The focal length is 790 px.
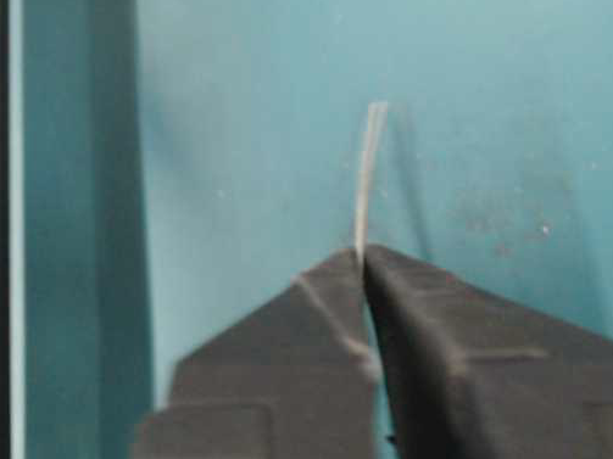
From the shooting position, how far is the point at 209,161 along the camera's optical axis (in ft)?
0.674

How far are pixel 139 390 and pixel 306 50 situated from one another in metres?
0.098

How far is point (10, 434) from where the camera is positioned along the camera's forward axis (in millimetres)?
171

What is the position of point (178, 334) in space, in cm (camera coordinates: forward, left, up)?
(19.4, 3.2, -2.6)

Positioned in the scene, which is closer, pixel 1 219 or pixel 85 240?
pixel 1 219

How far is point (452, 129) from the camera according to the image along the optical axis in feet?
0.654

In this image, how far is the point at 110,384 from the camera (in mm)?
193

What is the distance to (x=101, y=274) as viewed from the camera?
0.201 metres

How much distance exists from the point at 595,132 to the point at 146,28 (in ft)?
0.397

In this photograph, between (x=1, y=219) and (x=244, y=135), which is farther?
(x=244, y=135)

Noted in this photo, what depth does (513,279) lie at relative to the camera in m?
0.188

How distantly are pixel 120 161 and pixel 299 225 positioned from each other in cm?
5.2

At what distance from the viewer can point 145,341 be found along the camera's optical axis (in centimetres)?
19.5

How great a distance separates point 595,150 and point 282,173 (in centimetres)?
7.7

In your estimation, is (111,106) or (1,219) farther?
(111,106)

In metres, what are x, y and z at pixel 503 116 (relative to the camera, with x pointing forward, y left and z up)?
(0.199, -0.049, 0.028)

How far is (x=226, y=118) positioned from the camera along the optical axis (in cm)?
20.8

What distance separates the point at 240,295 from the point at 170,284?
0.060ft

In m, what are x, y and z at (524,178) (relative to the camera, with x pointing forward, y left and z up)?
(0.194, -0.053, 0.012)

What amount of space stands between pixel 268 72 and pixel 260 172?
2.8 centimetres

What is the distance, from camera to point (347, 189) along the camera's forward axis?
19.9 cm
